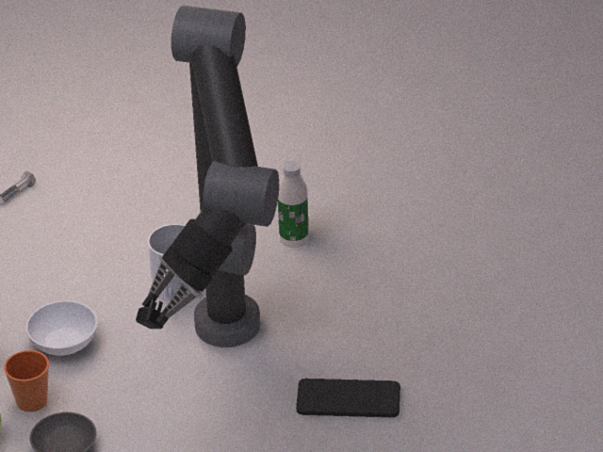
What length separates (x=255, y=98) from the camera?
147.34 inches

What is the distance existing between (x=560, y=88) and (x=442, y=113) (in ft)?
0.782

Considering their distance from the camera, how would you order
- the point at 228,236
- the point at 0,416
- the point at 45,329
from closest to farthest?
the point at 228,236 → the point at 0,416 → the point at 45,329

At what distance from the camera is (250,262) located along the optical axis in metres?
3.142

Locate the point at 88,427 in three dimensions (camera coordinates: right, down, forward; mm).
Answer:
(-329, 310, 3052)

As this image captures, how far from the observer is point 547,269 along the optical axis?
3334 mm

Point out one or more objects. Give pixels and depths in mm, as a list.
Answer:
- phone [348,397]: 3095 mm

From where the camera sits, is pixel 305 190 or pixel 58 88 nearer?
pixel 305 190

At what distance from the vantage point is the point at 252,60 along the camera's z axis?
3.840 meters

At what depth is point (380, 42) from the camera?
3877 millimetres

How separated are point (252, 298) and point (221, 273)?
0.129m

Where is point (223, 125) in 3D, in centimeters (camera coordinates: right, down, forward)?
(-11.0, -14.2, 279.7)

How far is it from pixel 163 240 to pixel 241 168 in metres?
0.570

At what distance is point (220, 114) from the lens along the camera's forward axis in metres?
2.804

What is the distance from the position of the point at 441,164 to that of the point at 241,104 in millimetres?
821

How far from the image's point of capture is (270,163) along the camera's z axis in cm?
358.4

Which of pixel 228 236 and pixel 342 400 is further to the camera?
pixel 342 400

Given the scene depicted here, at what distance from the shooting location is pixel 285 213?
335.2 centimetres
